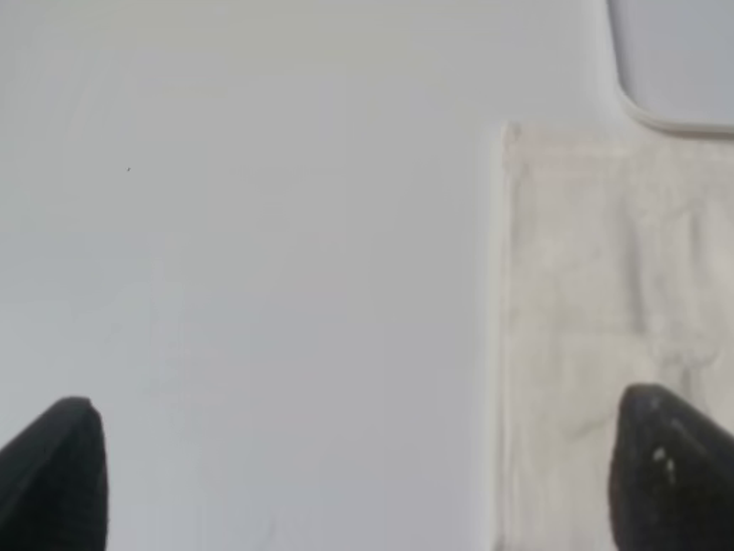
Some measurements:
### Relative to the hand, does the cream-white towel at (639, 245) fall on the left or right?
right

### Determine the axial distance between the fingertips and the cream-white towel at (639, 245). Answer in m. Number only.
0.316

